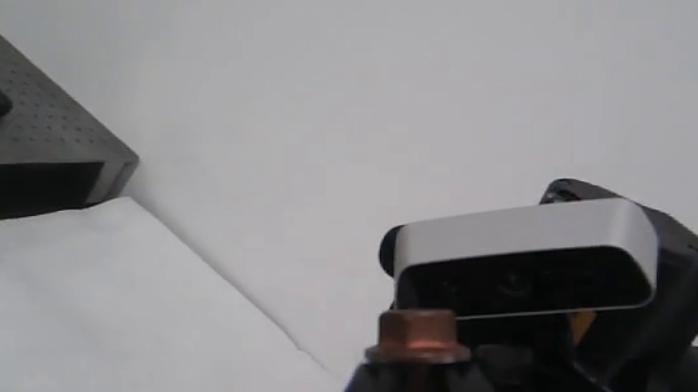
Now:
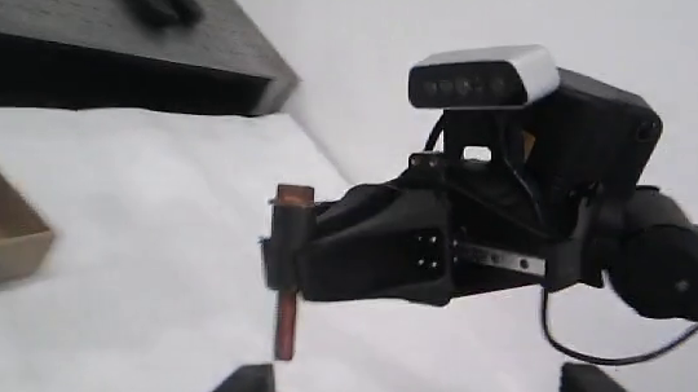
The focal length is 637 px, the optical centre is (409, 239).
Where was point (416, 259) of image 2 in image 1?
moved
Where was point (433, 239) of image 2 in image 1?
moved
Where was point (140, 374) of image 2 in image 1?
out of view
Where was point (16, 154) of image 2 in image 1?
out of view
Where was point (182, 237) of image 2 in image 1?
out of view
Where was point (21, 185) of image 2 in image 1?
out of view
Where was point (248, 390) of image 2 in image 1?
on the gripper
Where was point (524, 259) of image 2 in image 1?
moved
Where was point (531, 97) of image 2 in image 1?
moved
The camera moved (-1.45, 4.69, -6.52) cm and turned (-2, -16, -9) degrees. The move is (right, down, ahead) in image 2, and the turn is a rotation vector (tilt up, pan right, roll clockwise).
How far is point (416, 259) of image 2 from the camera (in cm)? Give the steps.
Same point in image 1: it moved, so can't triangulate
Depth ≈ 26.7 cm
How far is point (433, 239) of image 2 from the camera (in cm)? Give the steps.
Same point in image 1: it moved, so can't triangulate
Depth ≈ 26.5 cm
